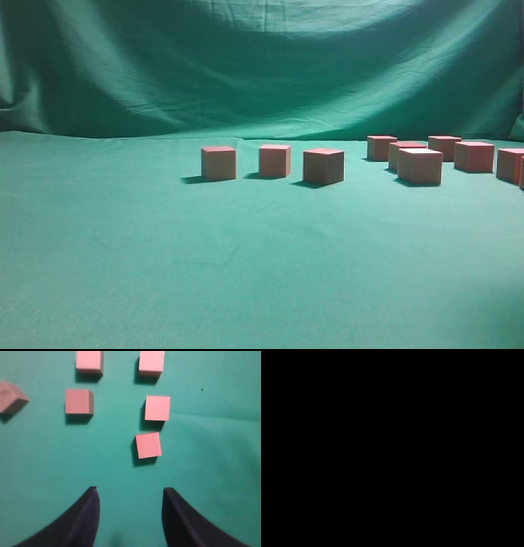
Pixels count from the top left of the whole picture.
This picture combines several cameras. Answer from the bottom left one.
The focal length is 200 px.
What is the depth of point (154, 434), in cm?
25.1
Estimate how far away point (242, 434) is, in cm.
27.7
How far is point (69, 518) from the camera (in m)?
0.082
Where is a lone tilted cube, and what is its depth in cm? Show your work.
Pixel: (10, 396)
Edge pixels: (14, 384), (14, 413)
Apparent size = 413 - 384 = 29 px
True size ≈ 3.8 cm
Distance from the camera = focal length × true size / apparent size = 200 × 3.8 / 29 = 26.2 cm
